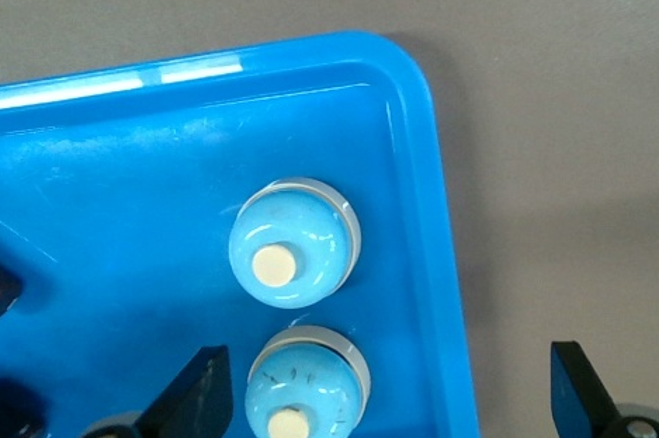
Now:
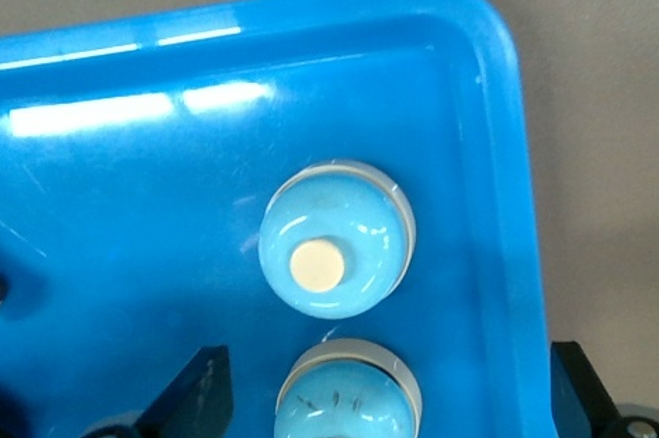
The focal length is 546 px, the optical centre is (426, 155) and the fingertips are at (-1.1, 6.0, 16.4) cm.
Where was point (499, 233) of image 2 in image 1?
[421, 238]
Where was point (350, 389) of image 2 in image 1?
[305, 365]
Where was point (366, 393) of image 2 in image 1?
[318, 369]
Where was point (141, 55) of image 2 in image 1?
[133, 94]
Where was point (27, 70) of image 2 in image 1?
[38, 107]
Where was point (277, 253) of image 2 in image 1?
[243, 255]
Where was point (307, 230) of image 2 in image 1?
[265, 237]
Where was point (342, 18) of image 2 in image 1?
[292, 67]
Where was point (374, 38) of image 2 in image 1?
[322, 79]
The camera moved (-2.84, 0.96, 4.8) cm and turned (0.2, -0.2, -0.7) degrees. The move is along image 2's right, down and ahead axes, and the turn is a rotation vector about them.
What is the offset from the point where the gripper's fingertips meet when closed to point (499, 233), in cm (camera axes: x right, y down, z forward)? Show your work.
Match in image 1: (421, 238)
Lens distortion: small
With the camera's turn undone = (421, 238) rotated by (-0.2, 0.2, 0.7) degrees = (422, 240)
Shift in x = 422 − 499 = -77 px
Pixels from centre = 422 − 426 = -4 px
Depth = (focal length × move right − pixels from centre × move ahead) / shift = (546 × (-2.84) − (-4) × 4.8) / (-77) = (-1550.64 − (-19.2)) / (-77) = -1531.44 / (-77) = 19.9 cm
Right of the camera = (x − centre x) × depth / focal length = (499 − 426) × 19.9 / 546 = 2.7 cm
Down from the camera = (y − centre y) × depth / focal length = (233 − 155) × 19.9 / 546 = 2.8 cm
Offset = (right, down, depth) − fingertips = (2.7, 2.8, 19.9) − (-1.1, 6.0, 16.4) = (3.8, -3.2, 3.5) cm
Would the fingertips close on that exact spot? no
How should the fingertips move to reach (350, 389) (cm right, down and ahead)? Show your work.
Match in image 1: (305, 365)
Lens distortion: small
With the camera's turn undone = (305, 365) rotated by (-0.2, 0.2, 0.7) degrees = (304, 366)
Shift in x = 304 − 350 = -46 px
Pixels from centre = 304 − 426 = -122 px
Depth = (focal length × move right − pixels from centre × move ahead) / shift = (546 × (-2.84) − (-122) × 4.8) / (-46) = (-1550.64 − (-585.6)) / (-46) = -965.04 / (-46) = 21.0 cm
Right of the camera = (x − centre x) × depth / focal length = (350 − 426) × 21.0 / 546 = -2.9 cm
Down from the camera = (y − centre y) × depth / focal length = (389 − 155) × 21.0 / 546 = 9.0 cm
Offset = (right, down, depth) − fingertips = (-2.9, 9.0, 21.0) − (-1.1, 6.0, 16.4) = (-1.8, 3.0, 4.6) cm
Would the fingertips close on that exact spot? no
